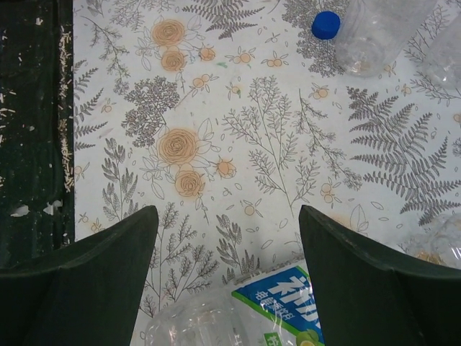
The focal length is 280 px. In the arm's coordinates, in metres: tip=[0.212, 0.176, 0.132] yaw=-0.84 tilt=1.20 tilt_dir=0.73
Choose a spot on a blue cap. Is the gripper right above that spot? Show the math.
Blue cap: at (325, 25)
Where the gripper would land: (231, 238)
Offset right in the picture ≈ 0.106 m
Offset up in the picture ≈ 0.231 m
Picture right, in the arm's axes = (cos(yaw), sin(yaw)) = (cos(-0.84), sin(-0.84)) = (0.667, -0.745)
Picture up, in the arm's axes = (-sin(yaw), cos(yaw)) = (0.745, 0.667)
Move = offset right × picture right + offset up × picture up = 0.106 × (0.667, -0.745) + 0.231 × (0.745, 0.667) = (0.243, 0.075) m
Target = tip + move = (0.212, 0.176) + (0.243, 0.075) = (0.455, 0.251) m
Distance to move = √(0.243² + 0.075²) = 0.254 m
Lined up (within 0.02 m)? 0.254 ≥ 0.02, so no
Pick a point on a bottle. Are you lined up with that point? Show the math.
Bottle: at (377, 28)
Where the gripper would land: (231, 238)
Offset right in the picture ≈ 0.133 m
Offset up in the picture ≈ 0.179 m
Picture right, in the arm's axes = (cos(yaw), sin(yaw)) = (cos(-0.84), sin(-0.84)) = (0.667, -0.745)
Picture up, in the arm's axes = (-sin(yaw), cos(yaw)) = (0.745, 0.667)
Move = offset right × picture right + offset up × picture up = 0.133 × (0.667, -0.745) + 0.179 × (0.745, 0.667) = (0.222, 0.020) m
Target = tip + move = (0.212, 0.176) + (0.222, 0.020) = (0.434, 0.196) m
Distance to move = √(0.222² + 0.020²) = 0.223 m
Lined up (within 0.02 m)? 0.223 ≥ 0.02, so no
